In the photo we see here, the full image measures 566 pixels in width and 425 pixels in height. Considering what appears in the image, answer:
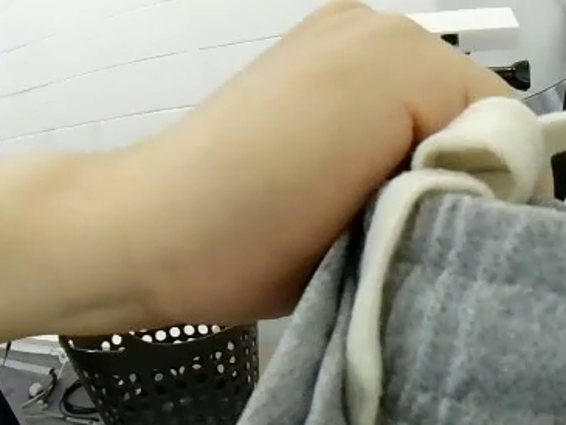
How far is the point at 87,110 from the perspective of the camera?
2085 mm

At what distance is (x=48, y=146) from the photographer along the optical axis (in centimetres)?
220.6

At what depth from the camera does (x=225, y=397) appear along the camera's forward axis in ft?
2.06

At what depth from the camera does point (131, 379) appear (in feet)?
1.84

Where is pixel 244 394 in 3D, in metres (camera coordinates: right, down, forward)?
(-0.050, 0.218, 0.652)

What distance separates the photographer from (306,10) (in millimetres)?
1698

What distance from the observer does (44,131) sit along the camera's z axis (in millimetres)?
2195

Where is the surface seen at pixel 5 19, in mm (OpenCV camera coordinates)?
(-1191, -840, 2106)

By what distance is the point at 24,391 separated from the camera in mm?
2519

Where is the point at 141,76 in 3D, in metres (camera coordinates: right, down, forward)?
(-0.514, -0.494, 1.957)

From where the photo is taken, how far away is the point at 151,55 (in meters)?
1.92

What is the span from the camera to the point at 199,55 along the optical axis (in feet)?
6.11
